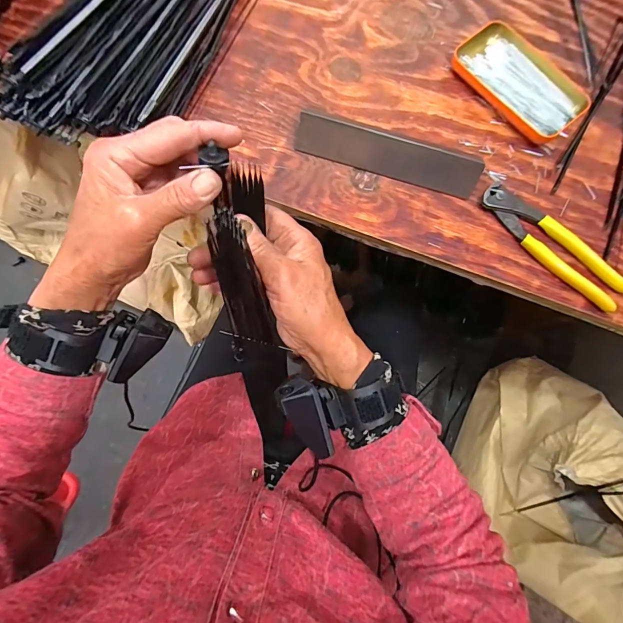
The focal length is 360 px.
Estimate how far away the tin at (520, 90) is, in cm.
39.2
